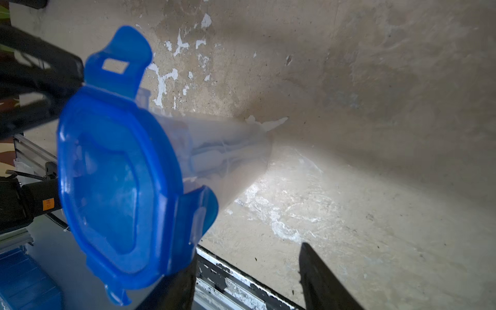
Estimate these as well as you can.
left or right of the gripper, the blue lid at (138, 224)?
Left.
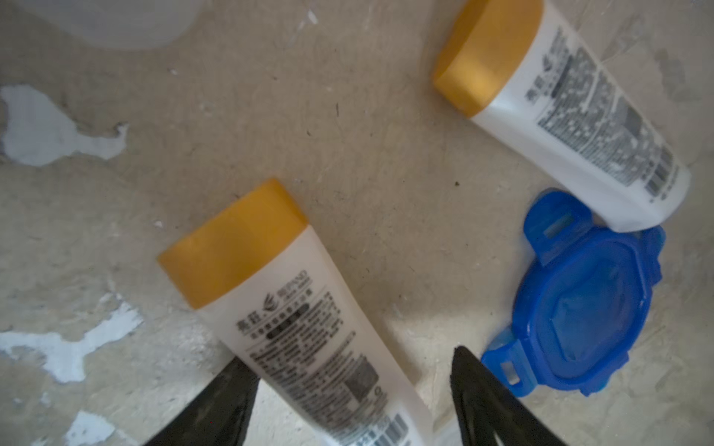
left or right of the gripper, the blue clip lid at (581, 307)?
Right.
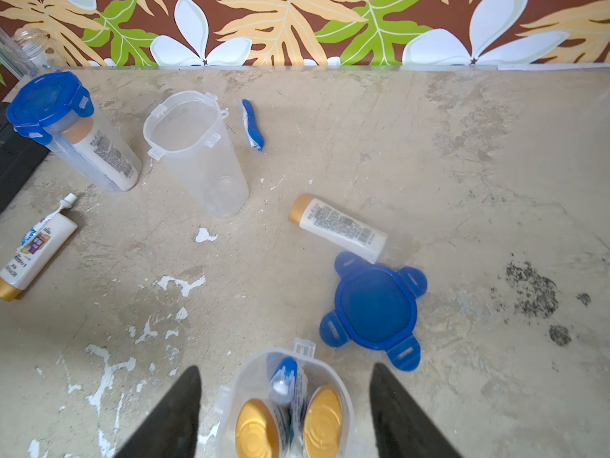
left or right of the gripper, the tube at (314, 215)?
Right.
